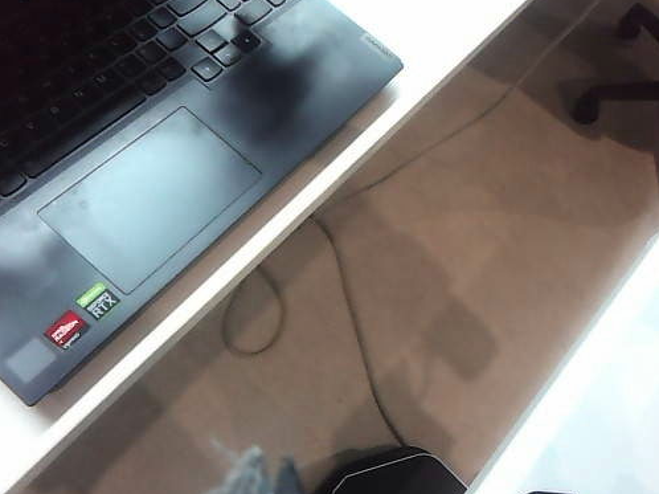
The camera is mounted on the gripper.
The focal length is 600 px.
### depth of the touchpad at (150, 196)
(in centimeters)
38.3

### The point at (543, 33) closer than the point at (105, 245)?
No.

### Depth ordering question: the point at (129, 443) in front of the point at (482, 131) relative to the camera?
Yes.

